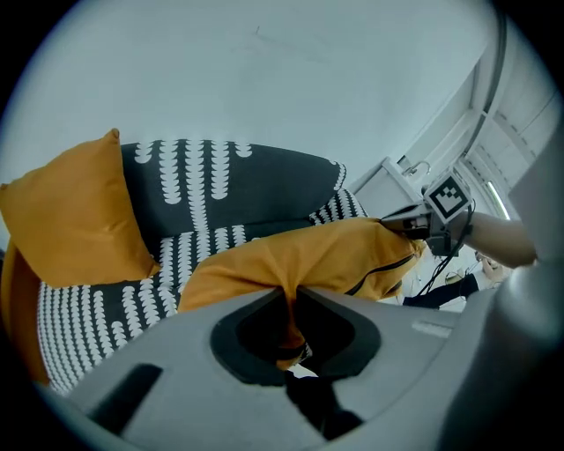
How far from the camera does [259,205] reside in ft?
1.601

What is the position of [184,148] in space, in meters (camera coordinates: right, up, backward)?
(-0.255, 0.191, -0.260)

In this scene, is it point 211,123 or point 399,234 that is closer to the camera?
point 399,234

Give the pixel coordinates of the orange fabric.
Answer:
[291, 308]

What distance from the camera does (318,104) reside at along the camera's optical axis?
1.086ft

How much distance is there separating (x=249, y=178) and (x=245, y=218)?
173 millimetres

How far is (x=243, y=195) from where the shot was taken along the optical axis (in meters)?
0.422

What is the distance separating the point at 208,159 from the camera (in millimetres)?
300

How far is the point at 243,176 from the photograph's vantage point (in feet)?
1.245

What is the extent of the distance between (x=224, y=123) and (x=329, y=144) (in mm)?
404

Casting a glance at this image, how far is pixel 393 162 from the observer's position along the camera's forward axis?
746 mm

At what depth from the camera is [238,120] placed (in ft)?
0.977

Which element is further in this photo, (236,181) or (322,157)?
(322,157)

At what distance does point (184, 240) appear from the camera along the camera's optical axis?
1.353 ft

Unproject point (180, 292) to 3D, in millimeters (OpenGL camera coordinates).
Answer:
(-326, -209, -320)

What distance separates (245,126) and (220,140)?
8.1 centimetres

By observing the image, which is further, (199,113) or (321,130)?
(321,130)

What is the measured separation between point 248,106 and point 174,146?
8.43 inches
